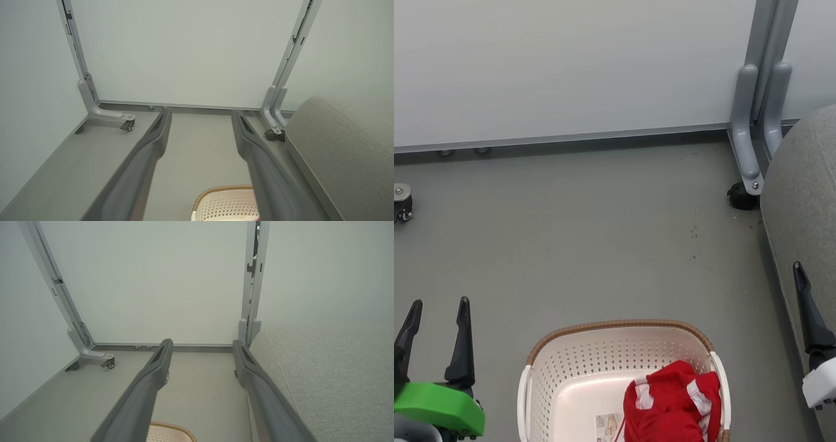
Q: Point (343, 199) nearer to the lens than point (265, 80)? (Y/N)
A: Y
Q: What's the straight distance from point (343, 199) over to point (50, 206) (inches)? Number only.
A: 35.5
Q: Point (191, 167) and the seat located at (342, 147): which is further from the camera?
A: point (191, 167)
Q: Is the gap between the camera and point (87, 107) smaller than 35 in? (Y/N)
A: Y
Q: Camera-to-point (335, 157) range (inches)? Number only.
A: 17.6
